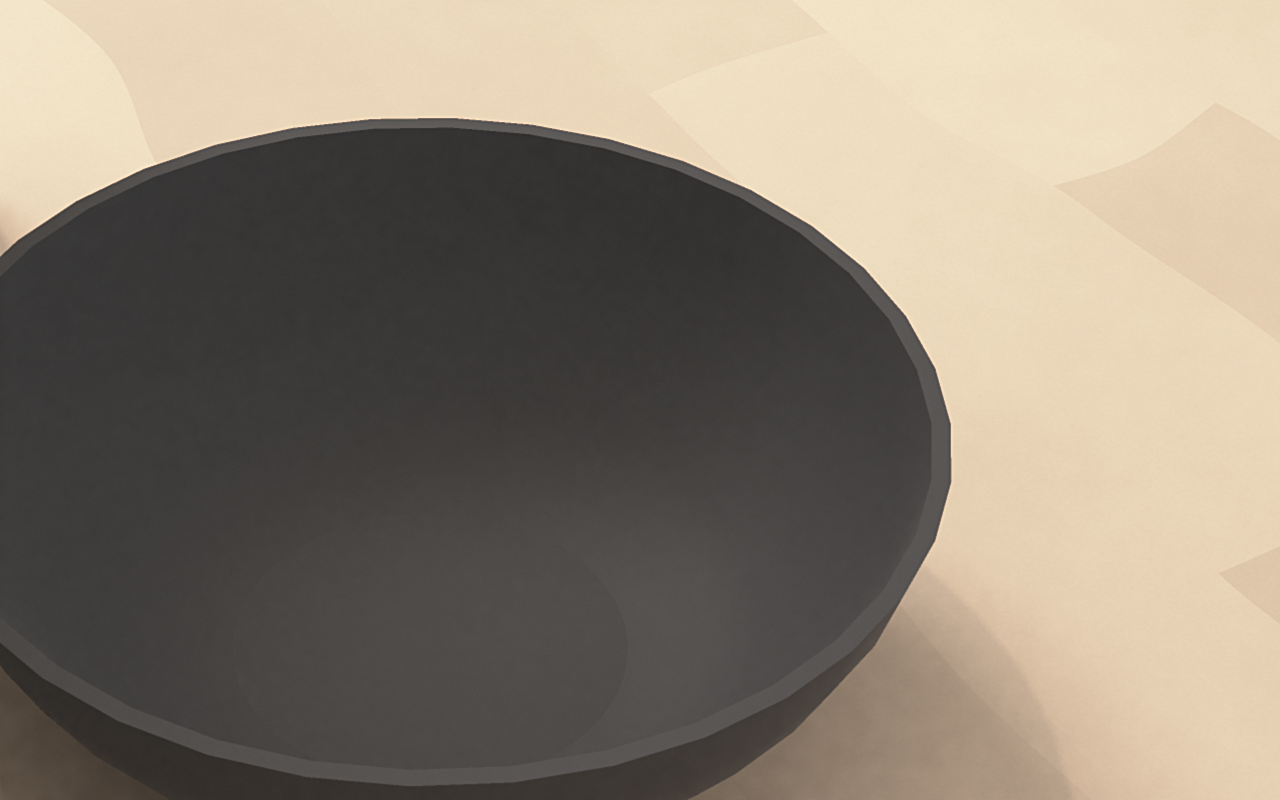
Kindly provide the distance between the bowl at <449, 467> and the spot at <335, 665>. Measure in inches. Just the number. 2.0
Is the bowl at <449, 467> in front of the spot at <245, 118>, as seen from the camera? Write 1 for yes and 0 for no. 1
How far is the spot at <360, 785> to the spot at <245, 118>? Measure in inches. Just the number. 9.6
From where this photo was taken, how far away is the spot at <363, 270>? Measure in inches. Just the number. 21.0
